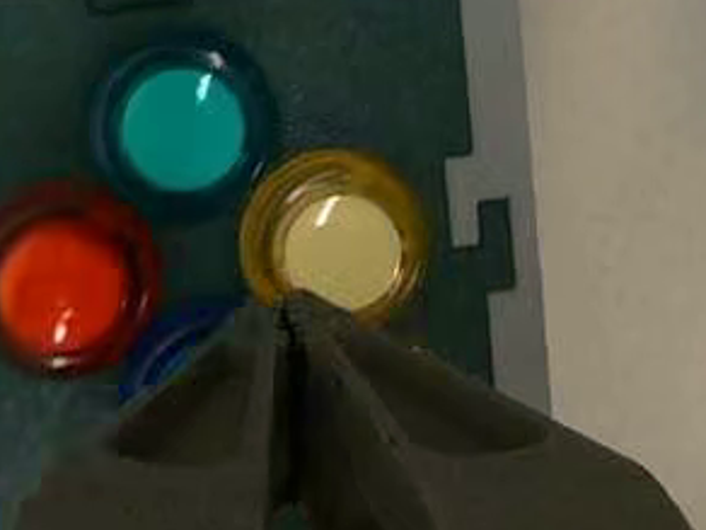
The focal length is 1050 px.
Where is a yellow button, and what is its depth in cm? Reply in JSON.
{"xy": [334, 238], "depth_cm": 17.6}
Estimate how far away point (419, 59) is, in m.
0.181
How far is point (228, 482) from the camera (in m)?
0.084
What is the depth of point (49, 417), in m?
0.184
